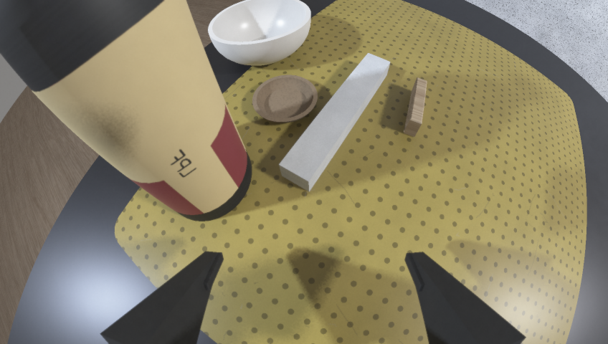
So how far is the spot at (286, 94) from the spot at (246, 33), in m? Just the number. 0.103
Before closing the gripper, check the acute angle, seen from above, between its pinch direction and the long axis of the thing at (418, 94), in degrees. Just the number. 69
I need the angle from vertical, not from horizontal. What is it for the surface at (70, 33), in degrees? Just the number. 0
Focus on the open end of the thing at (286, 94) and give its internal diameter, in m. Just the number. 0.044
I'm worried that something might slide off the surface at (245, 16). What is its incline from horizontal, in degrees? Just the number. 72
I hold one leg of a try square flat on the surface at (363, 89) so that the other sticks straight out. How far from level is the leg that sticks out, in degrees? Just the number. 90
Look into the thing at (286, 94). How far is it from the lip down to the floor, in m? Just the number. 0.008
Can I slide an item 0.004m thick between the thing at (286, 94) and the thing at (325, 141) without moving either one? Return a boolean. true
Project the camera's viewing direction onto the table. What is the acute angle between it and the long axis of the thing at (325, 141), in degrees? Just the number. 37
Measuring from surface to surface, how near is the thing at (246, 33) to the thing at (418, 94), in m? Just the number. 0.102
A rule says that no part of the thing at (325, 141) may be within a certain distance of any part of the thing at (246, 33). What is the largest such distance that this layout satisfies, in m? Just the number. 0.052
